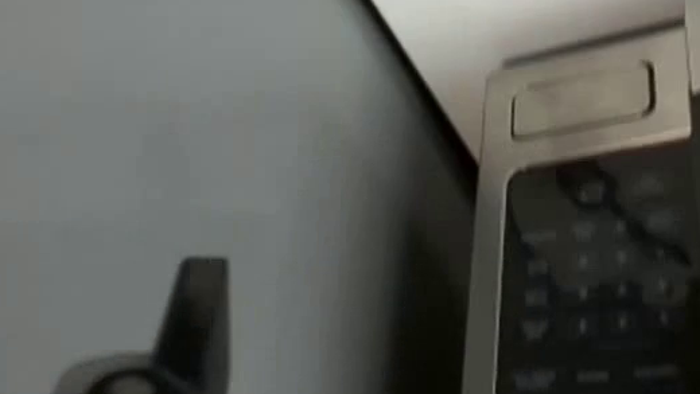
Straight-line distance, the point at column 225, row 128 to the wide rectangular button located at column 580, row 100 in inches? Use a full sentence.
In the real scene, the point at column 225, row 128 and the wide rectangular button located at column 580, row 100 are separated by 6.6 inches, point to point.
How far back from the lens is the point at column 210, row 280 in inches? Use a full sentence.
The distance between the camera and the point at column 210, row 280 comes out to 5.8 inches.
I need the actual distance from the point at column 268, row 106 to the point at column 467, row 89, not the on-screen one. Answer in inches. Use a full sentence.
The direct distance between the point at column 268, row 106 and the point at column 467, row 89 works out to 5.2 inches.
